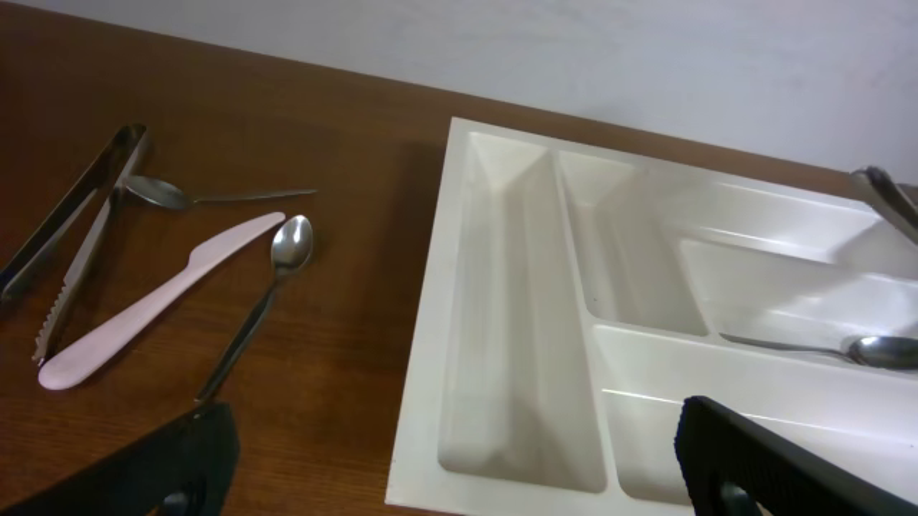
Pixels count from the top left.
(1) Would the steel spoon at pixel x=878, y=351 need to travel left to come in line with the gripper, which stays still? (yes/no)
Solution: Yes.
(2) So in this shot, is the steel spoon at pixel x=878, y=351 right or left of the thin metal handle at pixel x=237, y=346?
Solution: Right.
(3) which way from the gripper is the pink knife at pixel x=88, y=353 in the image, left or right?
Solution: Left.
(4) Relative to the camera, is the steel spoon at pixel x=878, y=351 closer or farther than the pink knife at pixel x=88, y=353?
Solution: Farther.
